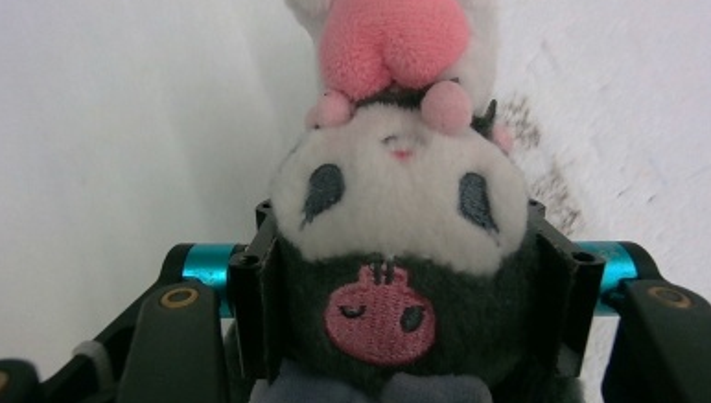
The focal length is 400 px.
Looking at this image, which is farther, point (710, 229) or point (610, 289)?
point (710, 229)

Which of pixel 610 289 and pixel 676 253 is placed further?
pixel 676 253

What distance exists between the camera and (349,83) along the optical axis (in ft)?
0.23

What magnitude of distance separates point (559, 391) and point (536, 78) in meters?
0.11

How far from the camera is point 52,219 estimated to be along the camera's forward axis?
0.13 m

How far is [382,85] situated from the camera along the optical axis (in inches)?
2.73

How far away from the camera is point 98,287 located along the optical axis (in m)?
0.12

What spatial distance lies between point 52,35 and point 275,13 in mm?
78

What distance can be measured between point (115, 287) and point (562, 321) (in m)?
0.12

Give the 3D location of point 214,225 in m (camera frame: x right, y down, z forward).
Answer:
(-0.046, 0.008, 0.129)

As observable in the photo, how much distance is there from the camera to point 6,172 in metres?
0.13

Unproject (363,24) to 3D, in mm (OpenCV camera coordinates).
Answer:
(1, -28, 64)

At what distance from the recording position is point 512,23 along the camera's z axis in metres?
0.15

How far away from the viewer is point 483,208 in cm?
6.1

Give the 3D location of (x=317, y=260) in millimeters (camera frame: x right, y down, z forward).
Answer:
(-6, 9, 61)

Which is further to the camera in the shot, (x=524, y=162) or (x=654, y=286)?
(x=524, y=162)

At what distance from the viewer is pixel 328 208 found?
0.202 ft

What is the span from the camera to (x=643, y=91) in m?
0.14

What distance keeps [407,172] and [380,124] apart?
1.1 cm

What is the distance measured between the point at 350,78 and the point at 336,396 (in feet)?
0.17

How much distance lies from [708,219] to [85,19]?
0.750 ft
